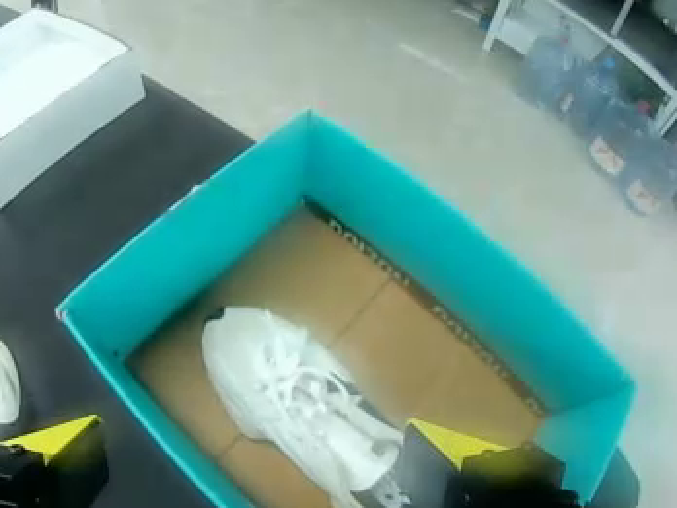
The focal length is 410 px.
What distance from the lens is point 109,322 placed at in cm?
30.7

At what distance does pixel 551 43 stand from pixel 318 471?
2.356 meters

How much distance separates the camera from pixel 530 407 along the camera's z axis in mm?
413

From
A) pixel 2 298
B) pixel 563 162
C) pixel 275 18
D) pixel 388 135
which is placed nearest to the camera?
pixel 2 298

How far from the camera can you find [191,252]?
35.6 cm

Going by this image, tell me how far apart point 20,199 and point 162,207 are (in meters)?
0.224

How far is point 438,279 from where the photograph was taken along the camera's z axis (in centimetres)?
41.2

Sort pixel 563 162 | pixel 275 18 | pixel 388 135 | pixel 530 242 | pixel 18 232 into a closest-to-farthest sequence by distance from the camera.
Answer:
pixel 18 232, pixel 530 242, pixel 388 135, pixel 563 162, pixel 275 18

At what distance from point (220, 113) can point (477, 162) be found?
3.746 ft

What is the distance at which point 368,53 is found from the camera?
203.0 cm

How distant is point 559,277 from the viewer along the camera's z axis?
1.519 metres

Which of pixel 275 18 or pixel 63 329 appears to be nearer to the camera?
pixel 63 329

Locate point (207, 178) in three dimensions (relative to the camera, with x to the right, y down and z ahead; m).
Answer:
(-0.166, -0.099, 0.502)

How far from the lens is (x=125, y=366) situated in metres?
0.364

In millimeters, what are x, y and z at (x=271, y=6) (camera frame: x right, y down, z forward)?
(-341, -1530, 2187)

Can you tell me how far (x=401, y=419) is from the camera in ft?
1.289

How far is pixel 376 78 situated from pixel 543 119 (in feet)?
3.208

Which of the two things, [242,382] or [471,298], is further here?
[471,298]

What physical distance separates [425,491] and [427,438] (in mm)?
15

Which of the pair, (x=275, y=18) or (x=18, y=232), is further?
(x=275, y=18)

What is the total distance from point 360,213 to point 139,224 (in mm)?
263

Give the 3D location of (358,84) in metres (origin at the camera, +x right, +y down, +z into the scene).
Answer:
(0.123, -0.814, 1.874)

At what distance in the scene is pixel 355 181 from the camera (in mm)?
403
